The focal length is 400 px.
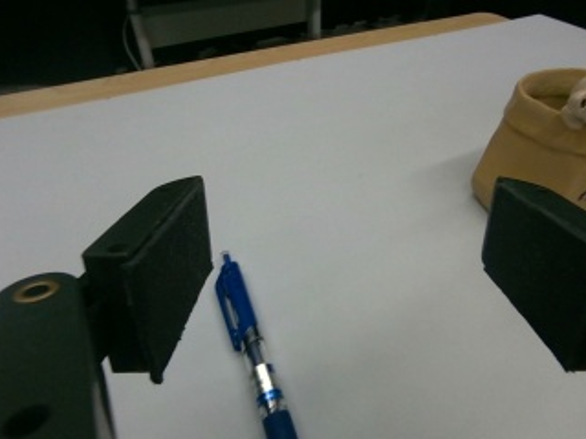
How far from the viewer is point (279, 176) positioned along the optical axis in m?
0.294

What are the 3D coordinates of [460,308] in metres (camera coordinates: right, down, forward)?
(0.089, 0.047, 0.205)

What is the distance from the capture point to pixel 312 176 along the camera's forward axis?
0.961 ft

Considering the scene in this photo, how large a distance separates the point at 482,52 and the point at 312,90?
9.15 inches

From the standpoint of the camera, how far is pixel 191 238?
0.321 feet

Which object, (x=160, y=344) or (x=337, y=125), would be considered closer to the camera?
(x=160, y=344)

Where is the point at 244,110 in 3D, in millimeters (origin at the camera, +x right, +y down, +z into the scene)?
(-43, -99, 367)

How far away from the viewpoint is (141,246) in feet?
0.251

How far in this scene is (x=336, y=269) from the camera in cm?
22.8

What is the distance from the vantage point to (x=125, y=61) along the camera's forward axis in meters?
1.692

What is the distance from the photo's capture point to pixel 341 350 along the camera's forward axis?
7.50 inches

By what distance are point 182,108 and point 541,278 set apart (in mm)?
348

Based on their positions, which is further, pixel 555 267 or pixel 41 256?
pixel 41 256

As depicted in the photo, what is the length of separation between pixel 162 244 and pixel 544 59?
52.2cm

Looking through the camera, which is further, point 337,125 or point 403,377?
point 337,125

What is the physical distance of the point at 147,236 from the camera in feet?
0.259

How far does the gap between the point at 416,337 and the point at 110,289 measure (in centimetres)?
15.9

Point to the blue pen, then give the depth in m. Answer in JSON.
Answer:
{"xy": [248, 344], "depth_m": 0.188}
